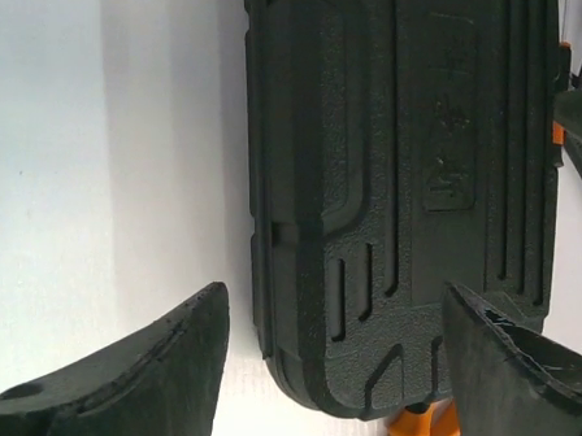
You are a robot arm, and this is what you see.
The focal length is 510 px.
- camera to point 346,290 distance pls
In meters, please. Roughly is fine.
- Around 0.19 meters.
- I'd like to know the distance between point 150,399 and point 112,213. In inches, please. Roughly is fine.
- Somewhere around 5 inches.
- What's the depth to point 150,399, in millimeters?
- Point 150,399 sits about 92 millimeters away.
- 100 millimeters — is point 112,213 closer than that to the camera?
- no
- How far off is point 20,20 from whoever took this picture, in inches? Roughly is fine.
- About 8 inches from the camera.
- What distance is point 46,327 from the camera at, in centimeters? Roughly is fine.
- It's about 20 centimeters away.
